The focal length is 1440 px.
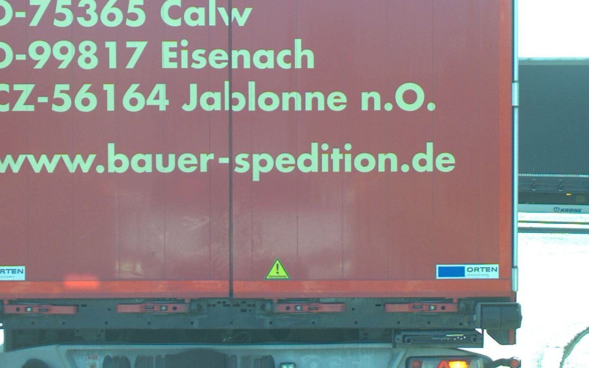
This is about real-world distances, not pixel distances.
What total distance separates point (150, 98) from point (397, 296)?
139 cm

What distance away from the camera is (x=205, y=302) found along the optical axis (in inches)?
248

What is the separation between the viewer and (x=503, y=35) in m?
6.12

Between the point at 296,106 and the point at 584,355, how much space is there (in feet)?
20.5

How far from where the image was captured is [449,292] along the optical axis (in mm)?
6336

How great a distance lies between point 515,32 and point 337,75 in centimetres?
80

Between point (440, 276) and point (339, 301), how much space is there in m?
0.57

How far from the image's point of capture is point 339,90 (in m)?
6.37

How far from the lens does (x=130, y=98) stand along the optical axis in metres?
6.35

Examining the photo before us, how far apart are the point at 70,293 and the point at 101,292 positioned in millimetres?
139

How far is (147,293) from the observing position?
6.31 metres

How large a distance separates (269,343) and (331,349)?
368 mm

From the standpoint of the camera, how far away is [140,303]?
634cm

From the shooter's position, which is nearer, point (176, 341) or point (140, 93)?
point (140, 93)

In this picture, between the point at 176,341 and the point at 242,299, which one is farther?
the point at 176,341

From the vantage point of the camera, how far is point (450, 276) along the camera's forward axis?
6611 millimetres

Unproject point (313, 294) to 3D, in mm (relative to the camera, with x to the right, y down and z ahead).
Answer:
(83, 484, 6328)

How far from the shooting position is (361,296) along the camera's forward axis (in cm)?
631

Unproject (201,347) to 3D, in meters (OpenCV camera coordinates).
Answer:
(-0.55, 0.96, 8.48)

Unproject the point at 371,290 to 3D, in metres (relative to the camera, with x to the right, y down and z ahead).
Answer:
(0.34, 0.46, 6.30)

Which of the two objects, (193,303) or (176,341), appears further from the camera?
(176,341)
